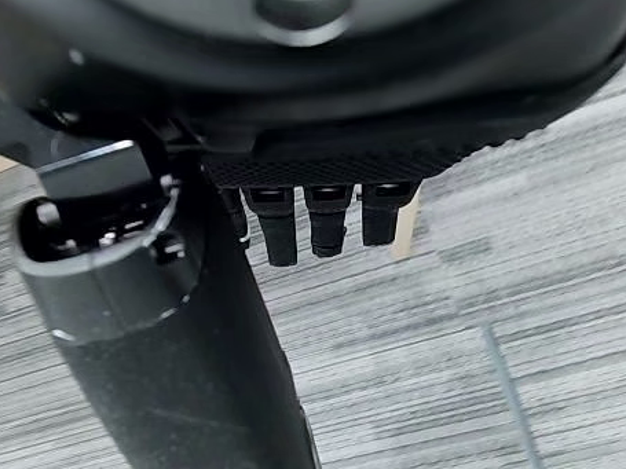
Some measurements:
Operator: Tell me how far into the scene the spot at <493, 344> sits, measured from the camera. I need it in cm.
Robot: The camera is 55.5 centimeters from the spot at <493, 344>.
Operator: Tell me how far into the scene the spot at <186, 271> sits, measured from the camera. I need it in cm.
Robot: The camera is 6.0 centimeters from the spot at <186, 271>.
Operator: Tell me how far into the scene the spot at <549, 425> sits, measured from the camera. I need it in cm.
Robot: The camera is 51.5 centimeters from the spot at <549, 425>.
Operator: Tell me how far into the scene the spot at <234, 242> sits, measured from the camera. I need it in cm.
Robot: The camera is 7.2 centimeters from the spot at <234, 242>.
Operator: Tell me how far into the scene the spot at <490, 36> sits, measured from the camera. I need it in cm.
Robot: The camera is 5.2 centimeters from the spot at <490, 36>.
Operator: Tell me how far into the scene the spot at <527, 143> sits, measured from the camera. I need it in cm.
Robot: The camera is 63.3 centimeters from the spot at <527, 143>.
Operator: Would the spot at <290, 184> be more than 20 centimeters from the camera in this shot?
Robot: no
